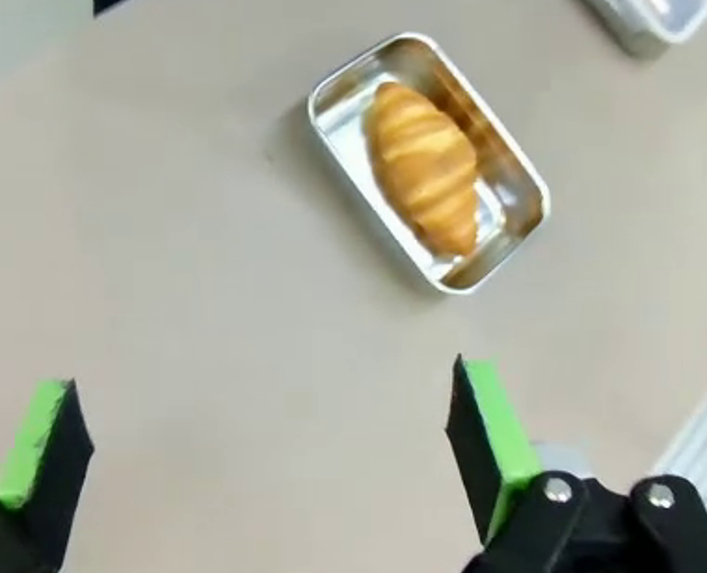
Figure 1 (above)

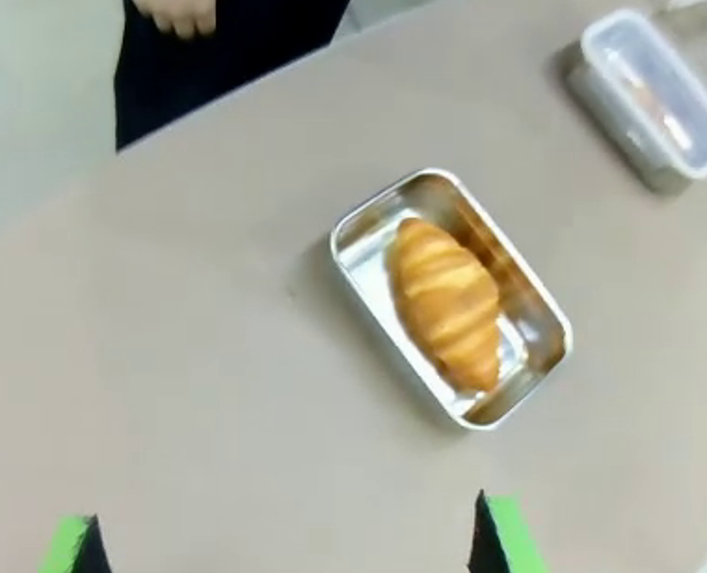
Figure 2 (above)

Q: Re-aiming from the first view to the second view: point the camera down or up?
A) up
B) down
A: A
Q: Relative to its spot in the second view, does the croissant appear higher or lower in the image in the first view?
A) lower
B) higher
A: B
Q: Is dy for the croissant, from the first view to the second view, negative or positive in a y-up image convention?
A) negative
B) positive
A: A
